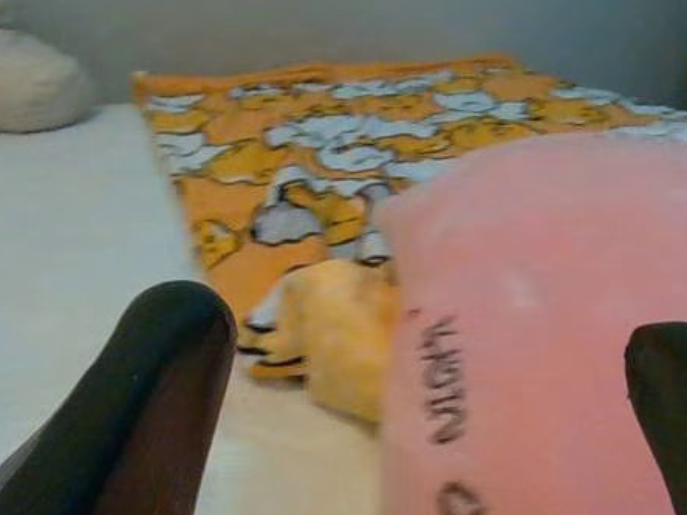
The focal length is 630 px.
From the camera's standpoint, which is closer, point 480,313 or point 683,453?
point 683,453

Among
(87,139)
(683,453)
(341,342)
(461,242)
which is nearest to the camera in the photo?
(683,453)

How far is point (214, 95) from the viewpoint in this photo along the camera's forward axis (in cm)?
111.4

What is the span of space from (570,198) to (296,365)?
201mm

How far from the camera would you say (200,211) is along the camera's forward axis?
0.665 meters

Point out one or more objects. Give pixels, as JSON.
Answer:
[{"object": "pillow", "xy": [622, 422]}]

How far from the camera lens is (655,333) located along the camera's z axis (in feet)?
0.316

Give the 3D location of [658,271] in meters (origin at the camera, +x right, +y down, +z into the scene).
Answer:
(0.114, 0.005, 0.222)

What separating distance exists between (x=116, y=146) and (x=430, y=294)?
0.767 metres

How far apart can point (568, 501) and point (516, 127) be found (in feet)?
2.559

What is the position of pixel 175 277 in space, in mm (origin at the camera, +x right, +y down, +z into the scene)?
(-148, 18, 568)

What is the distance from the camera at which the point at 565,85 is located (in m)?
1.093

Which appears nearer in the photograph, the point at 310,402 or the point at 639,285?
the point at 639,285

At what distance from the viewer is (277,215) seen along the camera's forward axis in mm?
612

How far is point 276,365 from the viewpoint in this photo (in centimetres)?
40.7

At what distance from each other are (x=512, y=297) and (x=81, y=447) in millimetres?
191

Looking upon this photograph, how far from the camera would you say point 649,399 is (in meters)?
0.096

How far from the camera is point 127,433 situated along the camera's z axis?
0.066 meters
